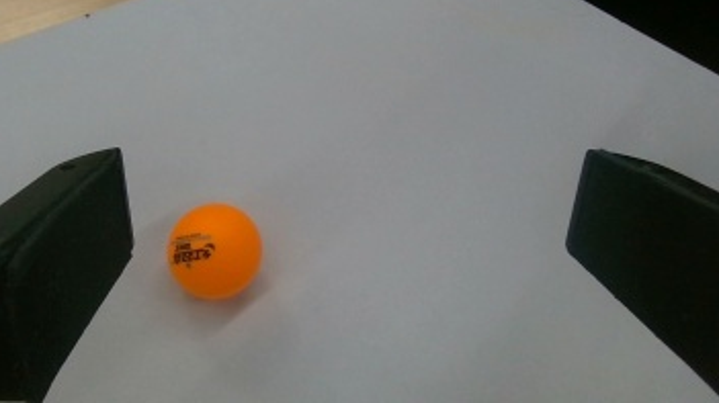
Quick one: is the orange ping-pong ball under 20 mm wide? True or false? False.
